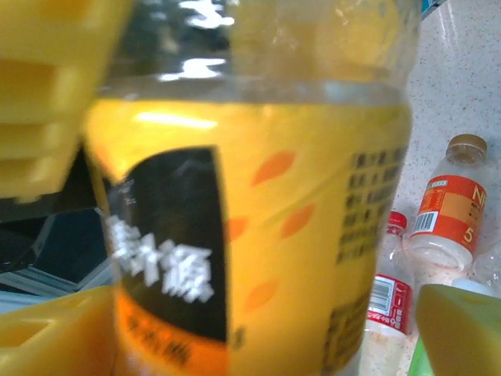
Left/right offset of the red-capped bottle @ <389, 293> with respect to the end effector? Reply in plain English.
Roughly 11.6 cm to the right.
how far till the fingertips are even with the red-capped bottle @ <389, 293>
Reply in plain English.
It's 15.9 cm.
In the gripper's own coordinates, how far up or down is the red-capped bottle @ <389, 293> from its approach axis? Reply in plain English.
It's 15.9 cm down in the gripper's frame.
